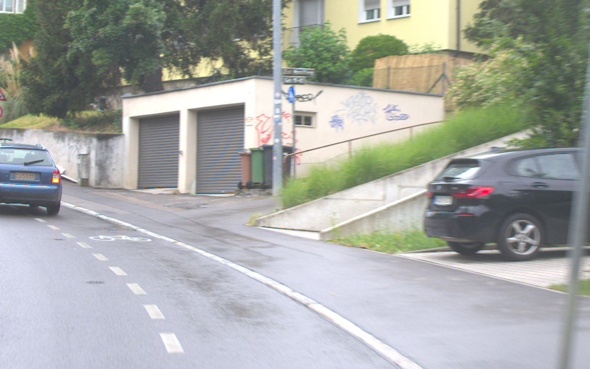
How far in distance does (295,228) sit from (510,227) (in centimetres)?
917

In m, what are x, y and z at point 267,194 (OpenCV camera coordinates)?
(-0.67, 0.25, 32.18)

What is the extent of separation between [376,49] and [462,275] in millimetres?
27485

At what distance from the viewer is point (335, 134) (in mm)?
34748

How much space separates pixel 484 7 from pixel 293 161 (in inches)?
701

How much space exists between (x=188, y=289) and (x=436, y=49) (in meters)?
30.1

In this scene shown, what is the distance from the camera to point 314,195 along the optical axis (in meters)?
26.4

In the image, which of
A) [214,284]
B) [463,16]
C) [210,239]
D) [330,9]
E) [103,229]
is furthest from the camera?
[330,9]

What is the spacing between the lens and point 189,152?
3682 centimetres

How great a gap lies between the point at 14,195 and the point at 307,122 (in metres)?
13.9

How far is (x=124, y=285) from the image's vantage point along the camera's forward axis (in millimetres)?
14419

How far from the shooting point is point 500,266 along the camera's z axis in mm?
16590

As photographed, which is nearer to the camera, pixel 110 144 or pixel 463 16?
pixel 110 144

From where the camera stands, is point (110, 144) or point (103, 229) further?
point (110, 144)

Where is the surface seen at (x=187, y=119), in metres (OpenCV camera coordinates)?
(-3.01, -1.80, 37.31)

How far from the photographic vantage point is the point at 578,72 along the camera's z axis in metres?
21.6

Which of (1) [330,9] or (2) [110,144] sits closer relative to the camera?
(2) [110,144]

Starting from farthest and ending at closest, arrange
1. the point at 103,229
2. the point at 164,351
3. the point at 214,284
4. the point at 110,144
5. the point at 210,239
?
the point at 110,144
the point at 103,229
the point at 210,239
the point at 214,284
the point at 164,351

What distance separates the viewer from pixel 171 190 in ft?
119

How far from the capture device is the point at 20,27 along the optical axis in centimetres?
7340

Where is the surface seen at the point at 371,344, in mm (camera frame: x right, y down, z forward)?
(603, 1256, 10532)

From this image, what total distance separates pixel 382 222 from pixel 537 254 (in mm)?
5630

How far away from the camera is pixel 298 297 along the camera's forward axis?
13.8 meters
